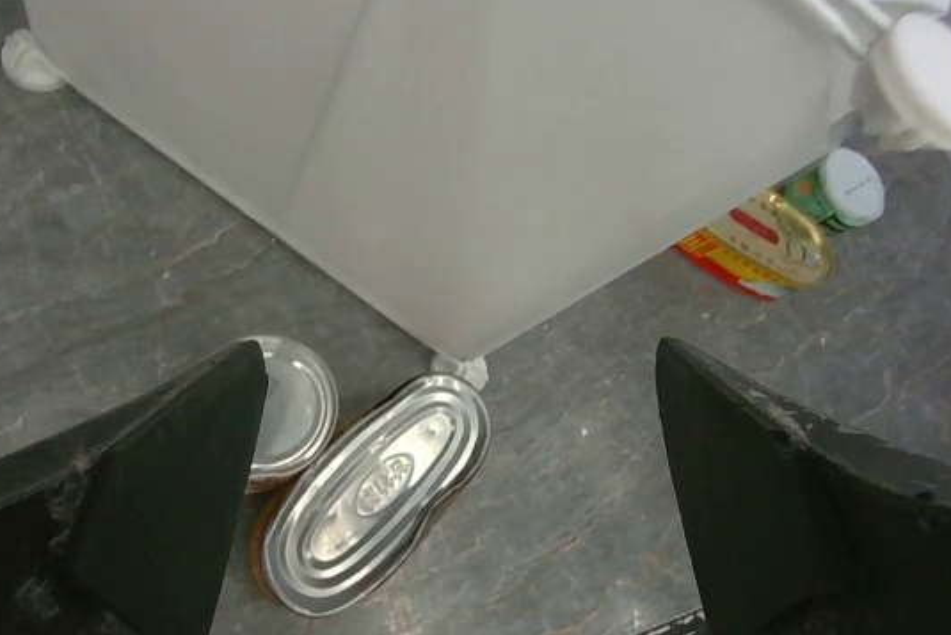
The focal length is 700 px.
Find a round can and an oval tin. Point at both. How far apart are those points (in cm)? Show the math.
Round can: at (838, 191), depth ≈ 53.5 cm
Oval tin: at (352, 516), depth ≈ 33.8 cm
Offset across the image ≈ 38.8 cm
Depth offset = 53.5 − 33.8 = 19.7 cm
Straight-line distance = √(offset across the image² + depth offset²) = √(38.8² + 19.7²) = 43.5 cm
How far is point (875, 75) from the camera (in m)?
0.165
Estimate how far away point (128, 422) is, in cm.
9.9
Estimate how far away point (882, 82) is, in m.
0.163
